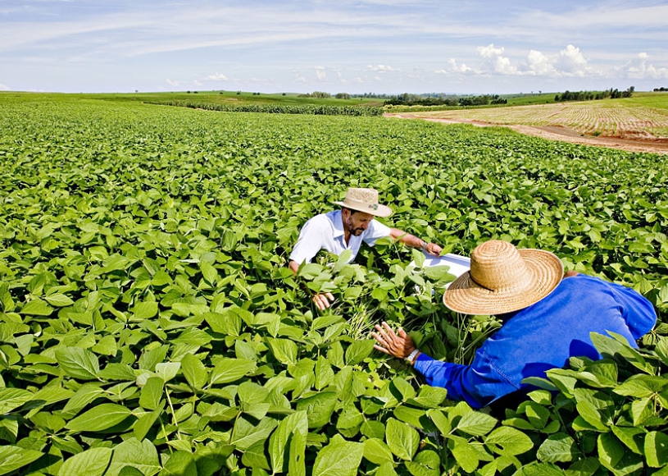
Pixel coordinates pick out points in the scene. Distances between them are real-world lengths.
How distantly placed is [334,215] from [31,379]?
2.39 meters

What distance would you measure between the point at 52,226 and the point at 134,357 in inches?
95.0

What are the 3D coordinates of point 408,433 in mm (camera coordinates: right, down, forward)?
(224, 587, 1140)

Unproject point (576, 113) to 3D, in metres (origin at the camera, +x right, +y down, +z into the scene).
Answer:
(34.32, -17.56, 53.69)

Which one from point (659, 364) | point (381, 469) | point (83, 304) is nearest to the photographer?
point (381, 469)

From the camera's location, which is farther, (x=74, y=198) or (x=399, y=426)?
(x=74, y=198)

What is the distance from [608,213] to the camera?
14.4 ft

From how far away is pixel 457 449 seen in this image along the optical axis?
42.9 inches

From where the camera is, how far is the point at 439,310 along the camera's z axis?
259 cm

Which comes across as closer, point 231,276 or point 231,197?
point 231,276

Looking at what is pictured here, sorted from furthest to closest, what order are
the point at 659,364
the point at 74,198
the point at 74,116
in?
the point at 74,116 > the point at 74,198 > the point at 659,364

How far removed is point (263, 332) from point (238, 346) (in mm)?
398

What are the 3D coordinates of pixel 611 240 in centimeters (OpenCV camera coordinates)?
(252, 2, 345)

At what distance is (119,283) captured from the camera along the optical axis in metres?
2.31

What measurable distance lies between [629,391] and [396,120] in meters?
34.5

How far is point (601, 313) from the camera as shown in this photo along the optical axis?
167cm

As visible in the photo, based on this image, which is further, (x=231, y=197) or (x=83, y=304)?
(x=231, y=197)

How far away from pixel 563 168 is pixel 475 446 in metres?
7.68

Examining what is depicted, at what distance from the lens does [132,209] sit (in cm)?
409

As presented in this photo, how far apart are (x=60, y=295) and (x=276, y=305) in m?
1.14

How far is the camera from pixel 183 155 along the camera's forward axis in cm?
876

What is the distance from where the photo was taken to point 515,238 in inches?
139

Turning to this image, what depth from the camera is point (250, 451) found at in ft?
3.44
